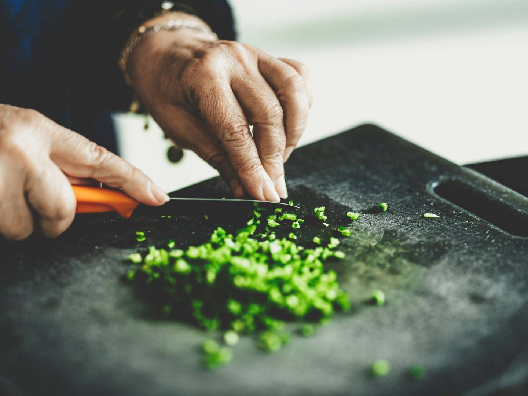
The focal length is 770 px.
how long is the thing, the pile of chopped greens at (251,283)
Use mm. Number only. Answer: 140
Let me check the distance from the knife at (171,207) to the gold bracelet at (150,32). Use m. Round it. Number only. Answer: 0.16
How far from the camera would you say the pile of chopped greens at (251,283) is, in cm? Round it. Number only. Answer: 41
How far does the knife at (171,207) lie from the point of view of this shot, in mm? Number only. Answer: 482
